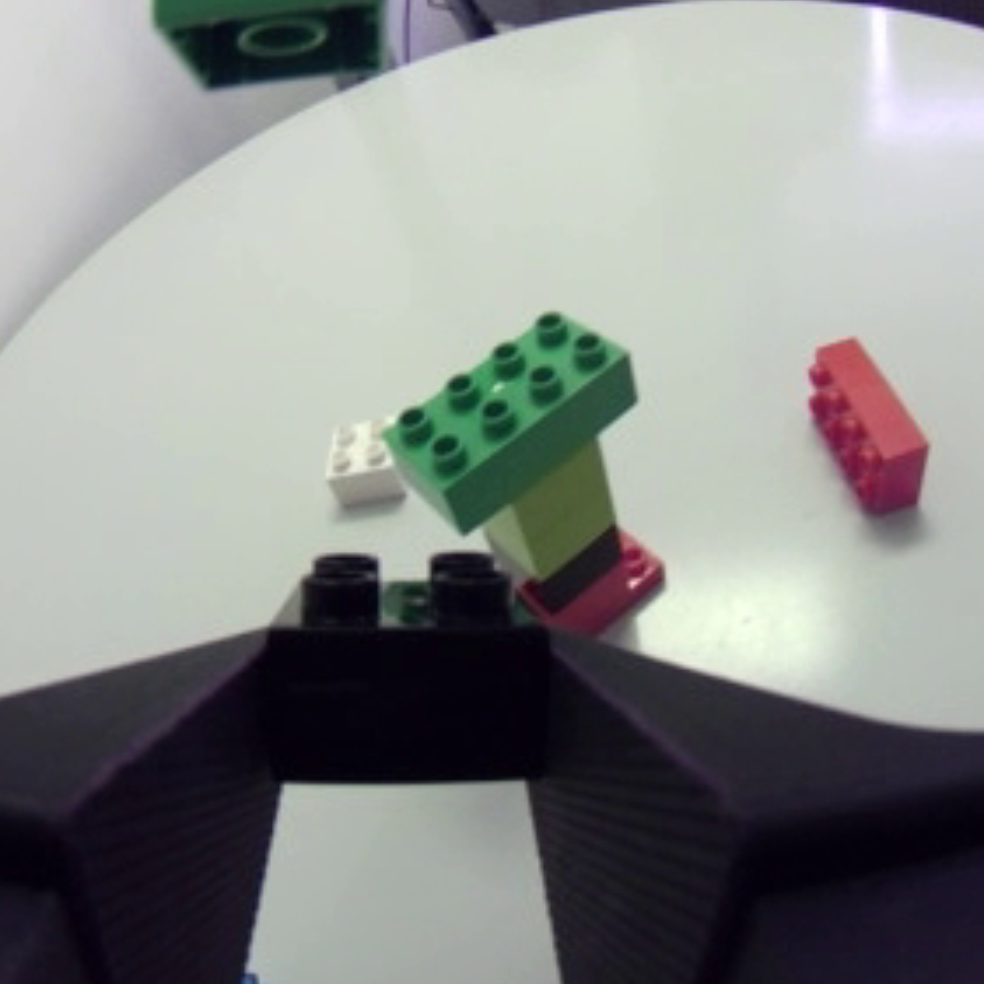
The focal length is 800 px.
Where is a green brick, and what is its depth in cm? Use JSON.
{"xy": [513, 418], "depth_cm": 19.7}
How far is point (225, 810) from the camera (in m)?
0.070
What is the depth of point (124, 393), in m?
0.492
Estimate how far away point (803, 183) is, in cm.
41.0
